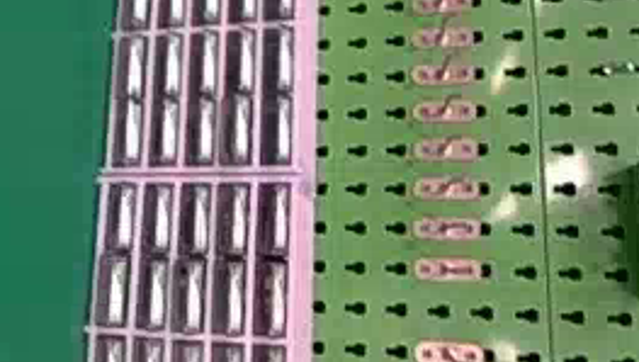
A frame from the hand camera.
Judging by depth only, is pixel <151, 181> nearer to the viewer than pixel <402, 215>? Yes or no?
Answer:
Yes
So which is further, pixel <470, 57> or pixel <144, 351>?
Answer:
Looks like pixel <470, 57>.
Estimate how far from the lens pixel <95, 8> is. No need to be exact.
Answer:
Pixel <95, 8> sits about 56 cm away.
